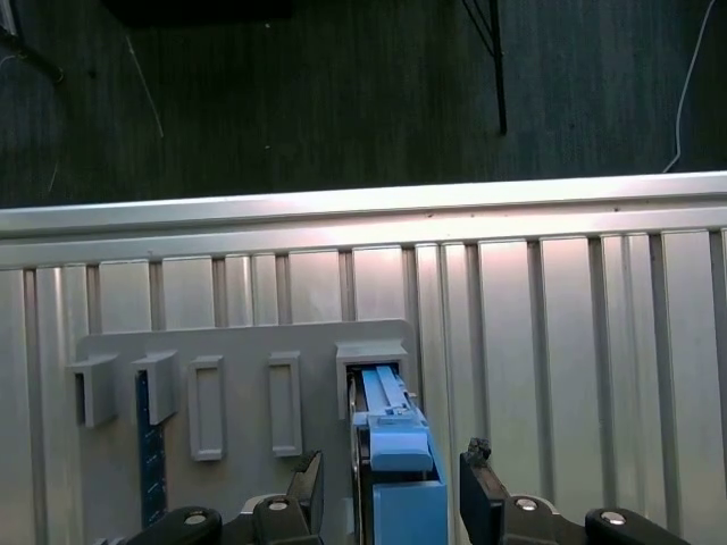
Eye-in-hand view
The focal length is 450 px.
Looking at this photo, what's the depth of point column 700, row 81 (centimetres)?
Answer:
113.7 cm
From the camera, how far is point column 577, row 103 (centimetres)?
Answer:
112.4 cm
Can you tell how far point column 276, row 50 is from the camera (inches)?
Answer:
43.6 in
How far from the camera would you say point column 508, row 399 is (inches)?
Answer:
11.1 in
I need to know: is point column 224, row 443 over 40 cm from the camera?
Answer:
nope
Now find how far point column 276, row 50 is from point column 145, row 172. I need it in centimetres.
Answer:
44.2 cm
